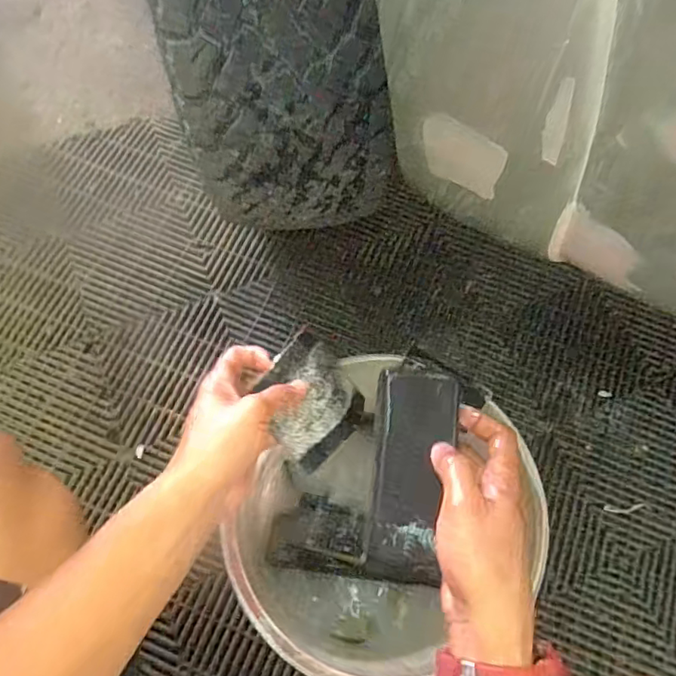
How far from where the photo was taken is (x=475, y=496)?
36.6 centimetres

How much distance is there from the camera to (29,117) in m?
1.043

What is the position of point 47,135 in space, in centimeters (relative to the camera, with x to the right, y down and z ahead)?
(-52.4, -36.6, 103.3)

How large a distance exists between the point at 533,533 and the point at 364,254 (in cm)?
55.8

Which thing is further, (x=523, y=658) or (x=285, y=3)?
(x=285, y=3)

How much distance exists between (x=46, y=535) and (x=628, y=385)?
2.724 feet

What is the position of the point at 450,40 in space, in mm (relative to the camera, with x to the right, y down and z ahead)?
(68, -180, 347)

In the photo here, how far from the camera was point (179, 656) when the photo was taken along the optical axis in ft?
2.415

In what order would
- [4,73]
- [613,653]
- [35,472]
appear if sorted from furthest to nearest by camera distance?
[4,73]
[613,653]
[35,472]

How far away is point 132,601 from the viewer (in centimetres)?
35.5

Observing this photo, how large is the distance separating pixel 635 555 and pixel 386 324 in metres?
0.490

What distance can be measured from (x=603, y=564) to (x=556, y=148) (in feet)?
2.171

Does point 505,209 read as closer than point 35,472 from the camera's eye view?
Yes

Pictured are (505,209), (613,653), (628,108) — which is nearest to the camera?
(628,108)

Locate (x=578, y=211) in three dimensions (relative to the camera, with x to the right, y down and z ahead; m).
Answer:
(0.170, -0.089, 0.405)

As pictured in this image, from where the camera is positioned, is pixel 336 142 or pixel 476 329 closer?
pixel 336 142

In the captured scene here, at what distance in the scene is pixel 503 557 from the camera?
0.346 metres

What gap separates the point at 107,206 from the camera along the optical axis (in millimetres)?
990

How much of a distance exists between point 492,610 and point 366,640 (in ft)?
1.160

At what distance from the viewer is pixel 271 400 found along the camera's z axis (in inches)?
17.15

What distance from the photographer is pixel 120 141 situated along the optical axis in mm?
1037

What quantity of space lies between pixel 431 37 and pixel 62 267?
0.778 metres

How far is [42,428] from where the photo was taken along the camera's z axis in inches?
32.88
